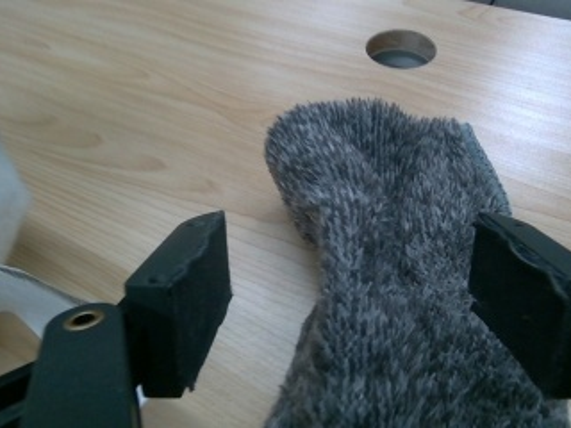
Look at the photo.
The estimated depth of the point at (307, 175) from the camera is 12 centimetres.
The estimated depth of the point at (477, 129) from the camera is 22 centimetres.
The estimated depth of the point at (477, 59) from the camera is 25 centimetres.
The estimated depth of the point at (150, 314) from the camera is 7 centimetres.
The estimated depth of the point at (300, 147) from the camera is 13 centimetres.
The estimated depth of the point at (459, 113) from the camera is 23 centimetres.
